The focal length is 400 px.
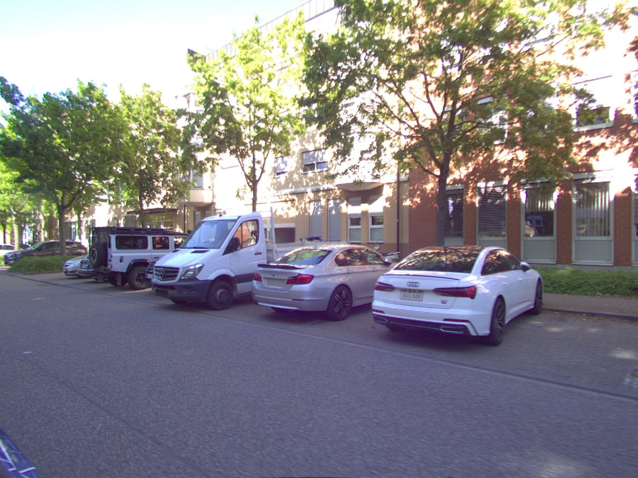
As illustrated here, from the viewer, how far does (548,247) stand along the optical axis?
51.6 ft

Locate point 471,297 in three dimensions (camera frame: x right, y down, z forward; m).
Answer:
(2.07, 0.77, 5.48)

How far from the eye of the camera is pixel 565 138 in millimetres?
12641

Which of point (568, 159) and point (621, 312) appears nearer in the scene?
point (621, 312)

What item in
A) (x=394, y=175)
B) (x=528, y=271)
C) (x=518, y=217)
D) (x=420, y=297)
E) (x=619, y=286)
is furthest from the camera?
(x=394, y=175)

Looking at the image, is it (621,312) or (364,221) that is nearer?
(621,312)

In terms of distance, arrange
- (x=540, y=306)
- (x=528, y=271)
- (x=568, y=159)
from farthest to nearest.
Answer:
(x=568, y=159)
(x=540, y=306)
(x=528, y=271)

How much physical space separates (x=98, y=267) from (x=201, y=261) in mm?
5951

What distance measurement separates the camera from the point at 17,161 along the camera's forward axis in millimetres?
20124

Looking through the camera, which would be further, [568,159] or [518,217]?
[518,217]

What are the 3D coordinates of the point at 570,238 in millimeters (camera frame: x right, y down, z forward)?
(9385, -20, 15067)

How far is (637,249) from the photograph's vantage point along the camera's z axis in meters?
14.0

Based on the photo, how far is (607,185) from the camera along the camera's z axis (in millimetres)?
17322

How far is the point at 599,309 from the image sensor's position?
326 inches

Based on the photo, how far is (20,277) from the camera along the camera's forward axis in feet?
63.1

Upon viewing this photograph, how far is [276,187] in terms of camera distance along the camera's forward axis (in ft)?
82.7

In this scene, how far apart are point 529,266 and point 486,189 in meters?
10.4

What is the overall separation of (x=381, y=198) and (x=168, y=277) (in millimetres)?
13550

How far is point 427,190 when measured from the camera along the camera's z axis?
18751 millimetres

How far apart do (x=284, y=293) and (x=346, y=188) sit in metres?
13.6

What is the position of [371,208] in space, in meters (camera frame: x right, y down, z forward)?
(2.73, -1.53, 20.84)

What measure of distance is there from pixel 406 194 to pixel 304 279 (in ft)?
42.9

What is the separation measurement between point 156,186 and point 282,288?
21.5m
